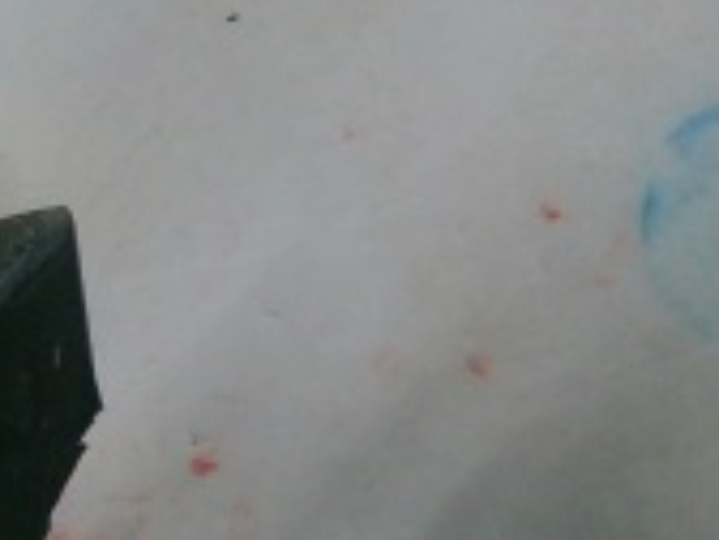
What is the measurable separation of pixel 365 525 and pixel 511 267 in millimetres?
47

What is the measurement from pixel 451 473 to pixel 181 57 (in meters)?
0.107

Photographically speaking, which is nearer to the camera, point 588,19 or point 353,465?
point 353,465

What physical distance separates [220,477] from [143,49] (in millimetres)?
99

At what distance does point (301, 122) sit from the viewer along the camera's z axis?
0.177 metres

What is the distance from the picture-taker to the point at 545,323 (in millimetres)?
143

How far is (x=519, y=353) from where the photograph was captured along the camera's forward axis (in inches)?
5.56

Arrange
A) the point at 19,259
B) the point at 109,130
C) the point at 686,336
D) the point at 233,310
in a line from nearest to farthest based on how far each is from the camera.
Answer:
1. the point at 19,259
2. the point at 686,336
3. the point at 233,310
4. the point at 109,130

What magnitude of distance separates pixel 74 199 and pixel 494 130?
82 millimetres

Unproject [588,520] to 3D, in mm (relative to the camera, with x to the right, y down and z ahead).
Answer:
(32, 35, 126)

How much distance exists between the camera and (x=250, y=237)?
0.545ft

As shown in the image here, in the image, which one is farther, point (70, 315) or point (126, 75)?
point (126, 75)

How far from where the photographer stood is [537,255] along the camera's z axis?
149 millimetres

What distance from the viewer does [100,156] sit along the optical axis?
0.611 feet

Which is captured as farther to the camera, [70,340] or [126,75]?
[126,75]

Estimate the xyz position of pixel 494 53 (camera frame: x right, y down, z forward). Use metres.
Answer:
(0.025, -0.039, 0.173)

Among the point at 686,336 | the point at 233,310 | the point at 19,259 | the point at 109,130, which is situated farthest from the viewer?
the point at 109,130

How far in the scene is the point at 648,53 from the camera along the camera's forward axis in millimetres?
164

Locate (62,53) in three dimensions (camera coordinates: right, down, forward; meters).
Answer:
(-0.065, -0.047, 0.206)

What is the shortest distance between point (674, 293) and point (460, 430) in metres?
0.038

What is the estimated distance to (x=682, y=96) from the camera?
0.515 ft

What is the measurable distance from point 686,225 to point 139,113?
10.8 centimetres

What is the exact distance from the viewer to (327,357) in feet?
0.491
